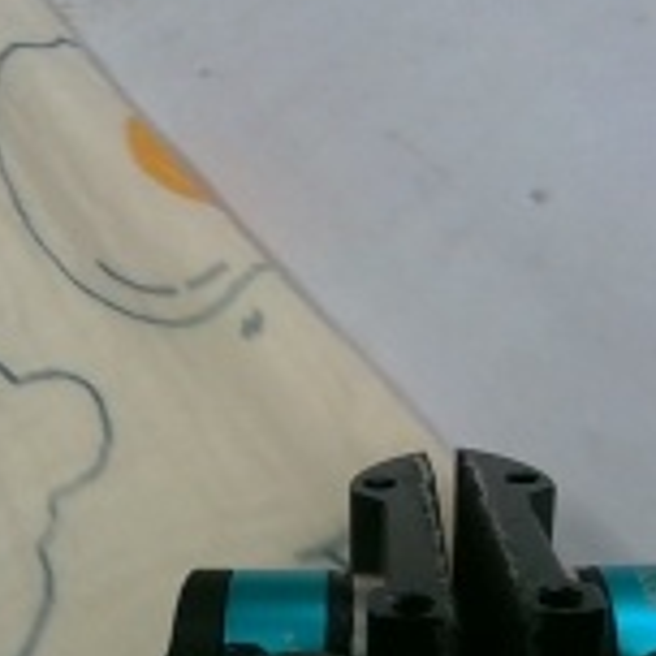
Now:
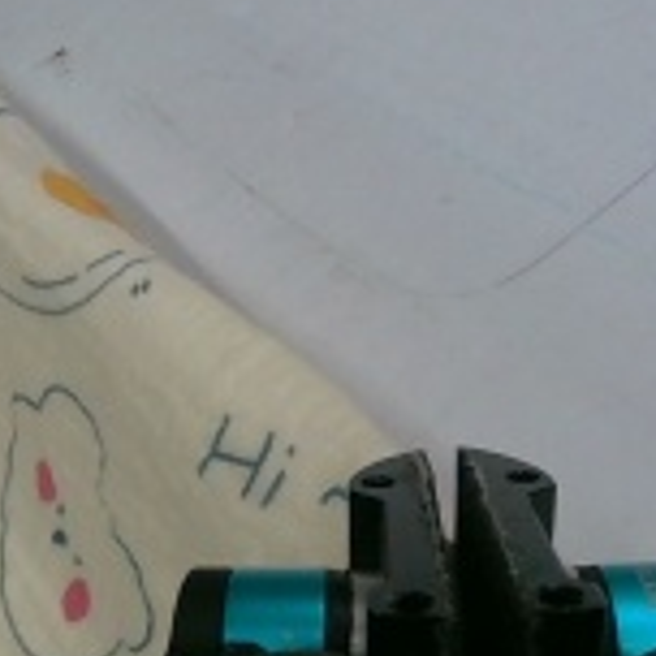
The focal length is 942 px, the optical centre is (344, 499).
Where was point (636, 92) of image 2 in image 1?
out of view
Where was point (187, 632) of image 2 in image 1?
on the gripper
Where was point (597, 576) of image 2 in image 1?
on the gripper
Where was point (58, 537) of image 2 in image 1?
moved
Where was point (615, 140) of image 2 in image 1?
out of view
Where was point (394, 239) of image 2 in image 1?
out of view
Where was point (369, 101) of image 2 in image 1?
out of view
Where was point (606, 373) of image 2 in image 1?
out of view
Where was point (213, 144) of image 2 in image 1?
out of view
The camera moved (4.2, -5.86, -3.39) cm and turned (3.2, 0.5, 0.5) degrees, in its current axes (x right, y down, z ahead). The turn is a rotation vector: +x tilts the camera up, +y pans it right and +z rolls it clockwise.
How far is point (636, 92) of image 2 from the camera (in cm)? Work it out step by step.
Same point in image 1: out of view, so can't triangulate
Depth ≈ 20.6 cm
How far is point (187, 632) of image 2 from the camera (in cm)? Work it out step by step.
Same point in image 1: it moves with the camera, so can't triangulate
Depth ≈ 8.4 cm
